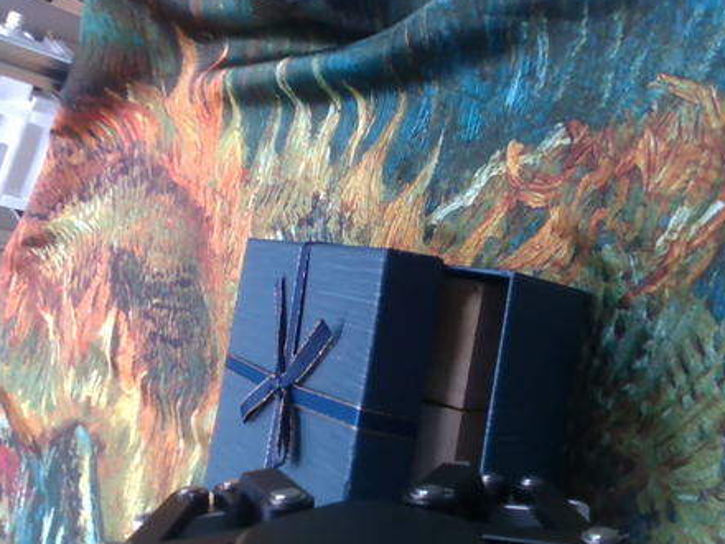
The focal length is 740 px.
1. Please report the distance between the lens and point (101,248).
Around 67.8cm.
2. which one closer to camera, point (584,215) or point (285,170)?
Should be point (584,215).
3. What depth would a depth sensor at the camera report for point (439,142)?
It's 44.0cm away.
